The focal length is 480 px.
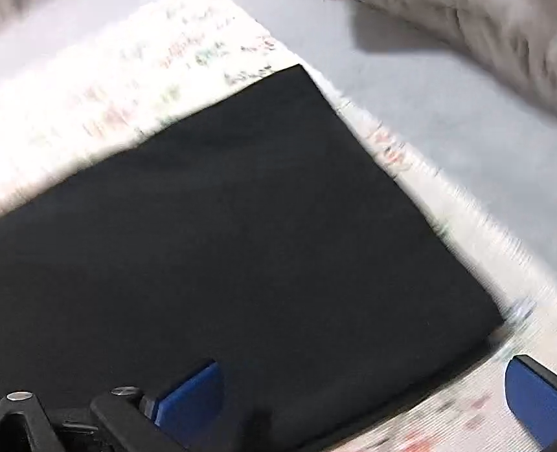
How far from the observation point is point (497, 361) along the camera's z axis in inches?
5.30

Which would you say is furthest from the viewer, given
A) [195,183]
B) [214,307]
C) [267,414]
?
[195,183]

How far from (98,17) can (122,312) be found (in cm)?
57.4

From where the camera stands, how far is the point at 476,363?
0.448 ft

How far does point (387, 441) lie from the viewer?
0.13 meters

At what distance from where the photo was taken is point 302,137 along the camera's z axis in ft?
0.79

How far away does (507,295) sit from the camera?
14.9cm

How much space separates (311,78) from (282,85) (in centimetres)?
1.8

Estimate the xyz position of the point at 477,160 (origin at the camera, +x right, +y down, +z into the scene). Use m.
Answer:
(0.088, -0.030, 0.202)

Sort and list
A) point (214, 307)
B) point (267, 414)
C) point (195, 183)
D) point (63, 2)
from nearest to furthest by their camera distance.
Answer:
point (267, 414), point (214, 307), point (195, 183), point (63, 2)

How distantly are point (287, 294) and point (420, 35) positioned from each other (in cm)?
22.0

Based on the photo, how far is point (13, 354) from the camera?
0.648ft

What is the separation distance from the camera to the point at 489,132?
0.21m

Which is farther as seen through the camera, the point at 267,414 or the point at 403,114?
the point at 403,114

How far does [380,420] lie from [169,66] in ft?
1.04

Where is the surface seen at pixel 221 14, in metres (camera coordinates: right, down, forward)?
(-0.059, -0.196, 0.421)

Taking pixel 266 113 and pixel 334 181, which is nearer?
pixel 334 181

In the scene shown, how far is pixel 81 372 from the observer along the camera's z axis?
0.18 m

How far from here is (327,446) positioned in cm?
13.6

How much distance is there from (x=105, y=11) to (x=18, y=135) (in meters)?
0.35

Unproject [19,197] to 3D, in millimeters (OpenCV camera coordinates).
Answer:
(-180, -21, 298)

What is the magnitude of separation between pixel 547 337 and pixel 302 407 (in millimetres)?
82

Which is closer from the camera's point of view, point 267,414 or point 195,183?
point 267,414
